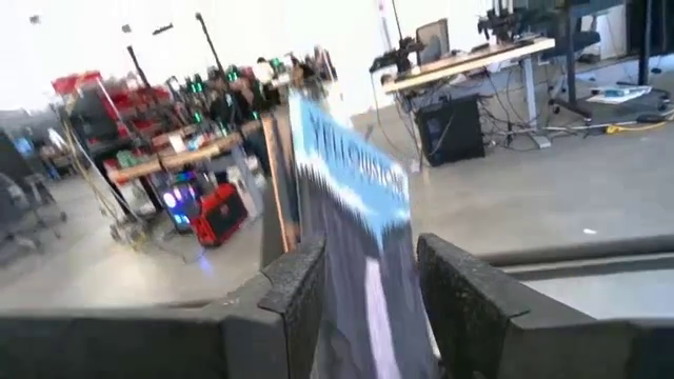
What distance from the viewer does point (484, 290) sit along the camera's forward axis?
6.8 centimetres

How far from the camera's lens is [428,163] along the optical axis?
10.428ft

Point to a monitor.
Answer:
(437, 42)

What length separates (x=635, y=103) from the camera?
110.47 inches

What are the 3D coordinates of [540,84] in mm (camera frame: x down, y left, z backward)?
(-1082, -2004, -3375)

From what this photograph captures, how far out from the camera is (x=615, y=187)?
1.99 meters

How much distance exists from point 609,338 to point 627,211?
2290 millimetres

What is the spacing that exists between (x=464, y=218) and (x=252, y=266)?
5.091ft

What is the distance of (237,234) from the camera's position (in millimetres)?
3134

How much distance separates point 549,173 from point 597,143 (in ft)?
1.76

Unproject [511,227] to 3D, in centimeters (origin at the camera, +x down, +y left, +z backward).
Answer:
(20.5, -99.9, -198.0)

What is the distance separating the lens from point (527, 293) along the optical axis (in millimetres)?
67

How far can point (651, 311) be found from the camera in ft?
4.11

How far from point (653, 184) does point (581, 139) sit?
0.89 m

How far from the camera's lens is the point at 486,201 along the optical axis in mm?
2320

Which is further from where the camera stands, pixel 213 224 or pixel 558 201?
pixel 213 224

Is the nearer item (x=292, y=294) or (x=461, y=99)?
(x=292, y=294)
